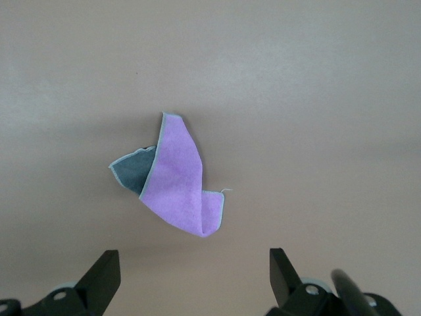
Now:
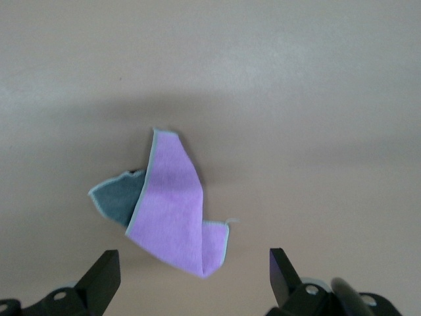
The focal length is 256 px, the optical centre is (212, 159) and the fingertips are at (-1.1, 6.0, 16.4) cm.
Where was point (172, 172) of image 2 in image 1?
[177, 146]
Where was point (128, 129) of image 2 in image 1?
[142, 113]
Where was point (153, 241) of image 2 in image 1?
[161, 206]
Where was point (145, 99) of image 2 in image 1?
[156, 89]
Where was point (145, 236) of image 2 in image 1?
[155, 201]
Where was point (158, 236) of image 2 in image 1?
[165, 201]
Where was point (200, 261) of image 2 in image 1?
[200, 223]
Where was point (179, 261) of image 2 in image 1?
[183, 222]
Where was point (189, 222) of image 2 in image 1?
[191, 190]
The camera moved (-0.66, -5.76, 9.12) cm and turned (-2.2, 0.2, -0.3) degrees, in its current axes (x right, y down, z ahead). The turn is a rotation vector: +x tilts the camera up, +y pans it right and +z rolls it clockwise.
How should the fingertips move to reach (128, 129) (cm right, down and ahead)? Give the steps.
Match in image 1: (142, 113)
Lens distortion: small
Corrected for the turn = (142, 113) rotated by (2.2, -0.2, 0.3) degrees = (141, 102)
Parallax in y = 102 - 129 = -27 px
Pixels from centre = 102 - 159 = -57 px
Depth = (focal length * move down - pixels from centre * move ahead) / parallax = (256 * (-5.76) - (-57) * 9.12) / (-27) = (-1474.56 - (-519.84)) / (-27) = -954.72 / (-27) = 35.4 cm
Right of the camera = (x - centre x) * depth / focal length = (128 - 212) * 35.4 / 256 = -11.6 cm
Down from the camera = (y - centre y) * depth / focal length = (129 - 159) * 35.4 / 256 = -4.1 cm
Offset = (right, down, depth) - fingertips = (-11.6, -4.1, 35.4) - (-1.1, 6.0, 16.4) = (-10.5, -10.1, 19.0) cm
Would the fingertips close on that exact spot? no
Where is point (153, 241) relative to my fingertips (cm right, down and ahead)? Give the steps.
Match in image 1: (161, 206)
Lens distortion: small
Corrected for the turn = (161, 206) rotated by (2.2, -0.2, 0.3) degrees = (160, 196)
Parallax in y = 196 - 241 = -45 px
Pixels from centre = 196 - 159 = 37 px
Depth = (focal length * move down - pixels from centre * move ahead) / parallax = (256 * (-5.76) - 37 * 9.12) / (-45) = (-1474.56 - 337.44) / (-45) = -1812 / (-45) = 40.3 cm
Right of the camera ≈ -9.3 cm
Down from the camera ≈ 13.1 cm
Offset = (right, down, depth) - fingertips = (-9.3, 13.1, 40.3) - (-1.1, 6.0, 16.4) = (-8.2, 7.1, 23.9) cm
Would the fingertips close on that exact spot? no
